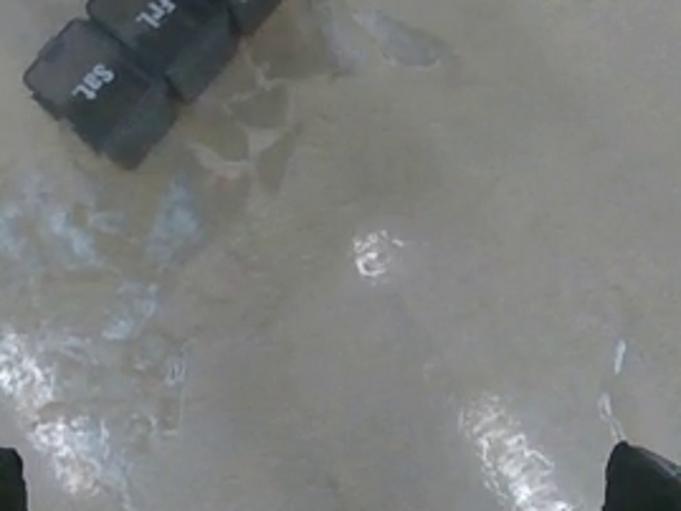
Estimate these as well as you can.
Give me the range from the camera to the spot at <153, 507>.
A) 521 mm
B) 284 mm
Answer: B
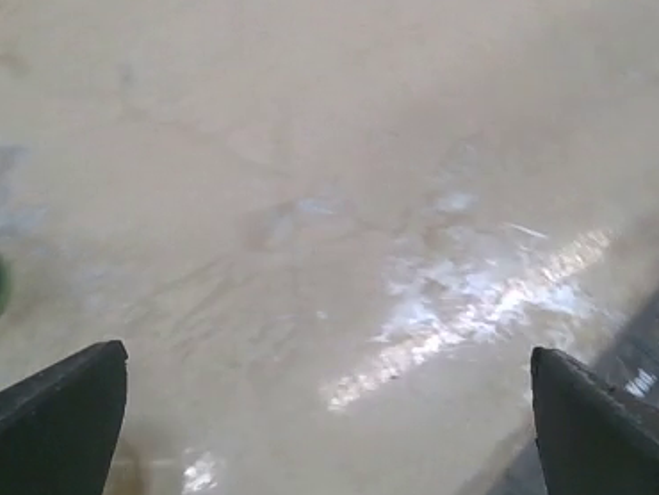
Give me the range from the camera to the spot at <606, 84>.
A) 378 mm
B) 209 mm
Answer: A
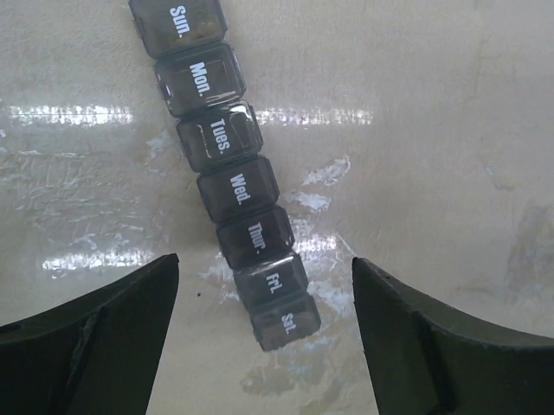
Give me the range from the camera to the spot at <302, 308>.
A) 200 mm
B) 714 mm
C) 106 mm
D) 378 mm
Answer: A
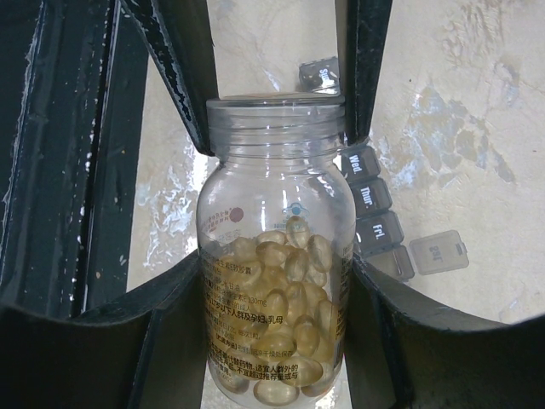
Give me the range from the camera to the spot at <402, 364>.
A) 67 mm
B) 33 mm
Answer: A
